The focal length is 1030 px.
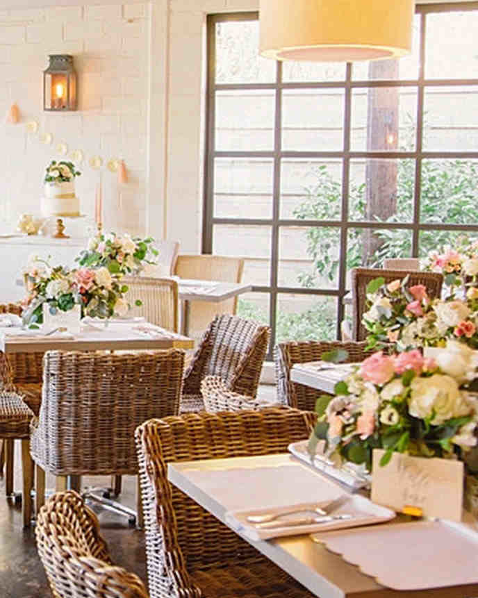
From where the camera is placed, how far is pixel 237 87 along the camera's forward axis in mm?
7555

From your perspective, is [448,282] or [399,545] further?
[448,282]

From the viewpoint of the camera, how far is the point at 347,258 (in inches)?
292

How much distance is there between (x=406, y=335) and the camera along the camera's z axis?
9.35 feet

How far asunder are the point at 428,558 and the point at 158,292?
3.64 metres

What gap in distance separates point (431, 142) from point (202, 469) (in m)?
5.20

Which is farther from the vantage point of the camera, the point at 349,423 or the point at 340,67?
the point at 340,67

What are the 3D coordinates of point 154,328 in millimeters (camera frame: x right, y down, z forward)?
(-389, 134, 4761)

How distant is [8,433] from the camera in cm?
432

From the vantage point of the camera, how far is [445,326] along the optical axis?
291cm

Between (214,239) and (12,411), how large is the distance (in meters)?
3.55

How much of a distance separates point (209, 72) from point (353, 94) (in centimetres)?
109

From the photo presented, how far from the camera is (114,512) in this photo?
4.55 m

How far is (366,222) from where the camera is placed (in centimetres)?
736

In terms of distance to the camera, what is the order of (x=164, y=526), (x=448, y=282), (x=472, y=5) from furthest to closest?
(x=472, y=5) > (x=448, y=282) > (x=164, y=526)

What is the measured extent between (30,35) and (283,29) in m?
4.01

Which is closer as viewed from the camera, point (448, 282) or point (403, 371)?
point (403, 371)

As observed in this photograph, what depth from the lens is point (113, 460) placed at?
3.85 m

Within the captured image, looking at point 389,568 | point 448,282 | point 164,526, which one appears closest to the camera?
point 389,568

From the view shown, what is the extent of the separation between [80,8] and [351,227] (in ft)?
8.59

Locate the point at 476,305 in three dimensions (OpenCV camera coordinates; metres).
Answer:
(0.68, 0.02, 2.97)

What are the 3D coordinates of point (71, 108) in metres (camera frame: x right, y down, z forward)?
(-1.27, -1.45, 7.77)

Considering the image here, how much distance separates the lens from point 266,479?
2326mm
